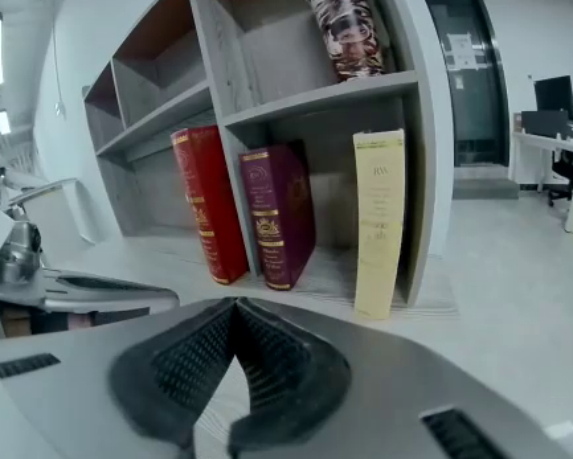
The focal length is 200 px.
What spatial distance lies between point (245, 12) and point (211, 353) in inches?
19.54

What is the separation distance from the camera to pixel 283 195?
277mm

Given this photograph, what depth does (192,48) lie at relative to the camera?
0.310 m

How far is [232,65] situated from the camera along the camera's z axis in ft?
0.811

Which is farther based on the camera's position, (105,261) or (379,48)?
(105,261)

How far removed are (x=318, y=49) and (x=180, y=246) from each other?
0.546m

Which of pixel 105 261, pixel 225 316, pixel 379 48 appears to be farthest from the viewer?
pixel 105 261

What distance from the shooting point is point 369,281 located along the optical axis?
0.236 m

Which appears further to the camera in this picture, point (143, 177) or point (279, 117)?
point (143, 177)

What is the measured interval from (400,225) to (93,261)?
756mm

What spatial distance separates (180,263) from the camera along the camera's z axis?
41.8 cm

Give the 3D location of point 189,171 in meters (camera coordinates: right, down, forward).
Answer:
(-0.139, -0.084, 0.259)

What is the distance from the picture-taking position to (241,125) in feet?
0.889

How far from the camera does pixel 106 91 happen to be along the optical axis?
38.5 cm

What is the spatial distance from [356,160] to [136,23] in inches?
18.98

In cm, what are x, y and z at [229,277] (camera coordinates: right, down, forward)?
(-9.7, 8.6, 34.2)

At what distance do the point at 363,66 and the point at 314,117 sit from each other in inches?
5.27

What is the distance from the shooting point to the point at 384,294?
236 millimetres

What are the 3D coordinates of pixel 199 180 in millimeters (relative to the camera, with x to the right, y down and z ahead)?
(-126, -70, 265)

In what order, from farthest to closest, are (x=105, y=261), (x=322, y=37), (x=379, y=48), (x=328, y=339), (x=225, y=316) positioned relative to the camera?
1. (x=105, y=261)
2. (x=322, y=37)
3. (x=379, y=48)
4. (x=225, y=316)
5. (x=328, y=339)

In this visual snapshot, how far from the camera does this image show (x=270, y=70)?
29.8 centimetres

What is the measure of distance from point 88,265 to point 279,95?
0.707 metres

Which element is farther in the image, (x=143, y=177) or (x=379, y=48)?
(x=143, y=177)
